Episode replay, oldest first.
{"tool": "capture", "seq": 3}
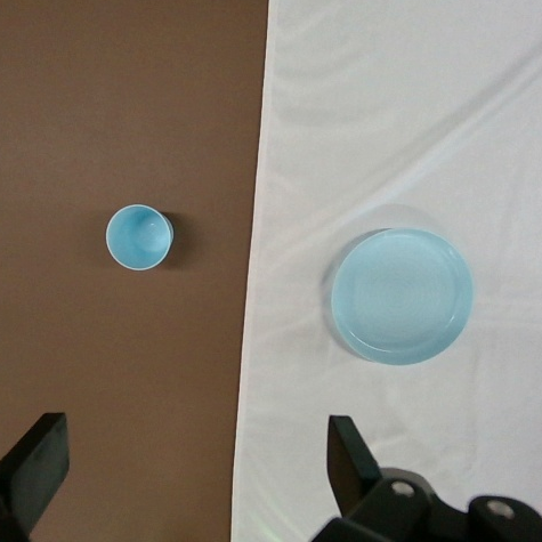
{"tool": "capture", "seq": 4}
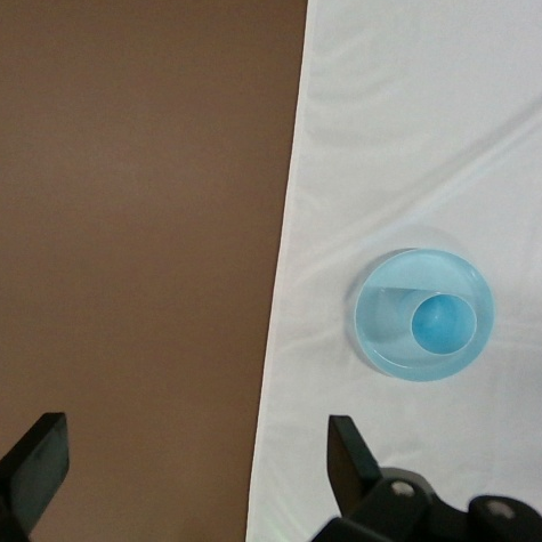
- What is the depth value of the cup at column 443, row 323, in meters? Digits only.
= 0.553
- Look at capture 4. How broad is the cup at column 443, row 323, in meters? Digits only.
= 0.188
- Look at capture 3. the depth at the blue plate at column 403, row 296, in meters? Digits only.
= 0.589
